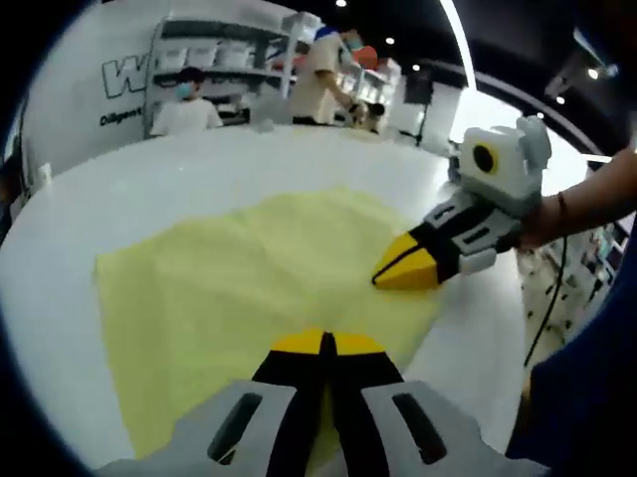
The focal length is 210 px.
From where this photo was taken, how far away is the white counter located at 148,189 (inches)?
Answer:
Approximately 9.9 in
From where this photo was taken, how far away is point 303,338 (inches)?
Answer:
Approximately 3.9 in
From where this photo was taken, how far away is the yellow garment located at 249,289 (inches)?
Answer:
Approximately 5.7 in
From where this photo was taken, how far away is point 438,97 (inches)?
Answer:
Approximately 143.2 in
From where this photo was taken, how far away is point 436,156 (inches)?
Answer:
Approximately 53.6 in
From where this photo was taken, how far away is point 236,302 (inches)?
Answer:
Approximately 5.2 in
